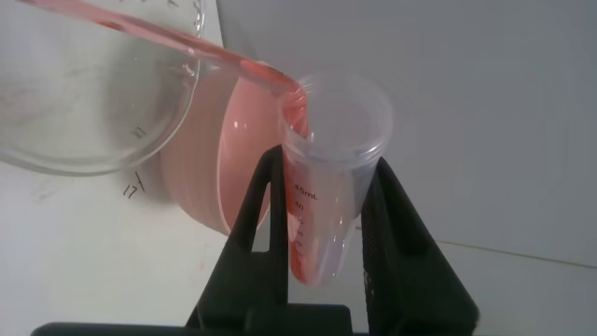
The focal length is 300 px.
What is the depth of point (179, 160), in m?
0.204
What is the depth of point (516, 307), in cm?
47.7
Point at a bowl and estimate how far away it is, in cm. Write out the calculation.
Location: (98, 85)
Edge pixels: (60, 173), (102, 27)
Size in the image = √((102 - 60)² + (173 - 27)²) = 152 px
Actual size ≈ 8.8 cm
Depth = focal length · actual size / size in the image = 300 · 8.8 / 152 = 17.4 cm
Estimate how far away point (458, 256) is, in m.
0.437
